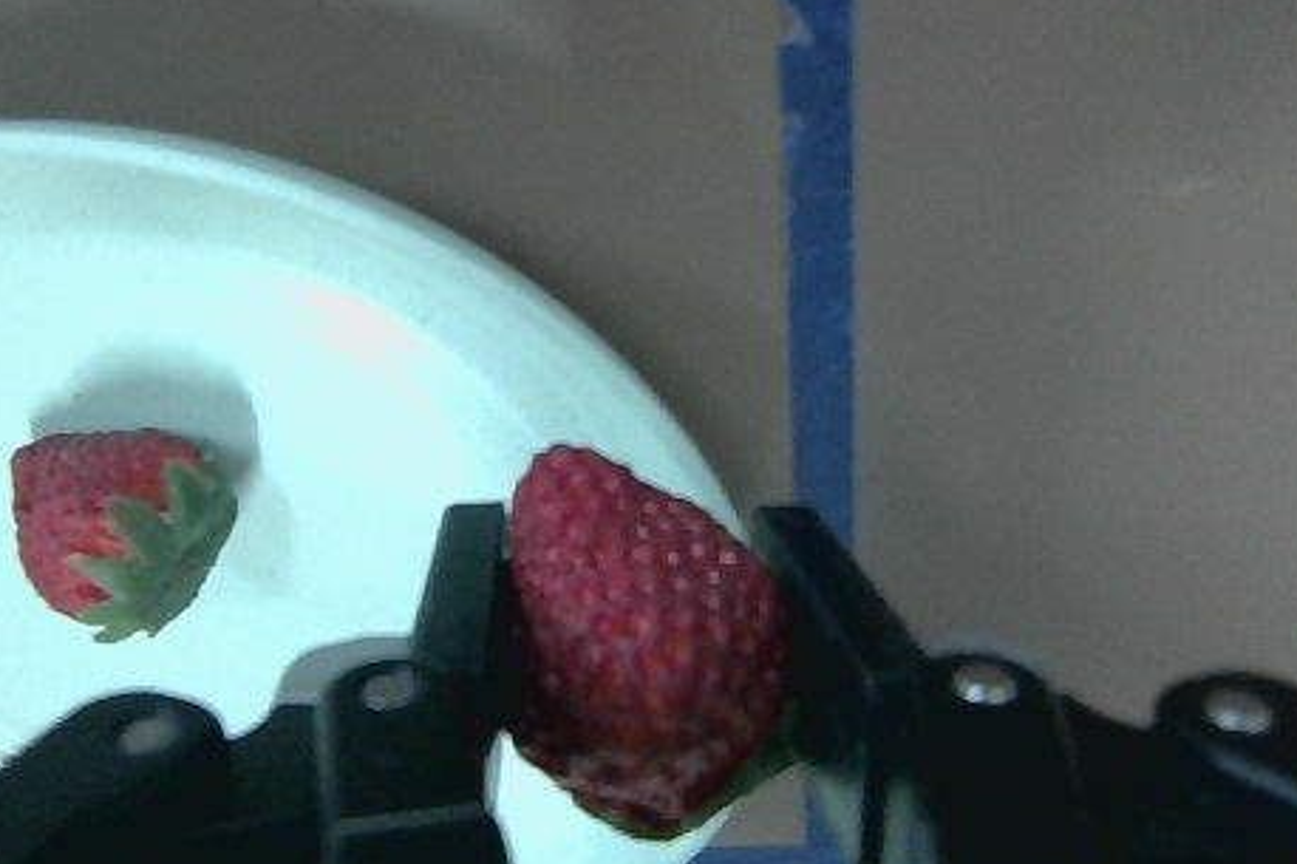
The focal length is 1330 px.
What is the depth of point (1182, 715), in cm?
10.4
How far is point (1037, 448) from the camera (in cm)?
20.8
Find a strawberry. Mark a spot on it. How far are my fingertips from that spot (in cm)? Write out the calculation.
Where the fingertips would meet: pixel (638, 578), depth: about 15.9 cm
Strawberry: pixel (649, 616), depth: about 12.5 cm
Forward = object depth - fingertip depth = 12.5 - 15.9 = -3.4 cm
Right of the fingertips: about -0.1 cm
Down from the fingertips: about -0.5 cm
Straight-line distance = sqrt(forward^2 + right^2 + down^2) = sqrt((-3.4)^2 + (-0.1)^2 + (-0.5)^2) = 3.4 cm
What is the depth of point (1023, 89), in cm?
17.4
